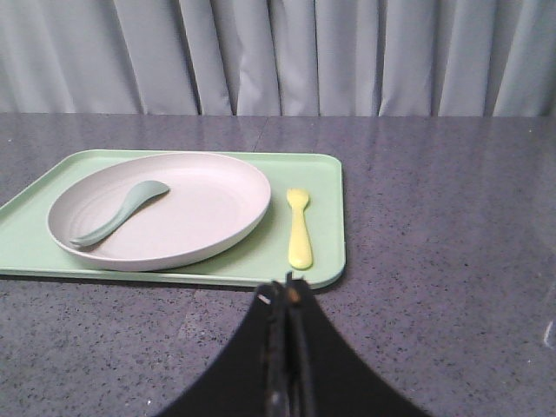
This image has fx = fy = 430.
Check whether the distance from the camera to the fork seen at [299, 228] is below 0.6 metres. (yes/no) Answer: Yes.
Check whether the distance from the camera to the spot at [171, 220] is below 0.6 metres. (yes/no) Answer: Yes.
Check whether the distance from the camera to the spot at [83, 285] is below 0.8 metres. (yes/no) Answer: Yes.
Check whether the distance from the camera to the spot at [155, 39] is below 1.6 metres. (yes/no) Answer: Yes.
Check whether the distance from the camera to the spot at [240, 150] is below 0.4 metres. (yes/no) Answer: No.
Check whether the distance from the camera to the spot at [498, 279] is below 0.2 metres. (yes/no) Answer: No.
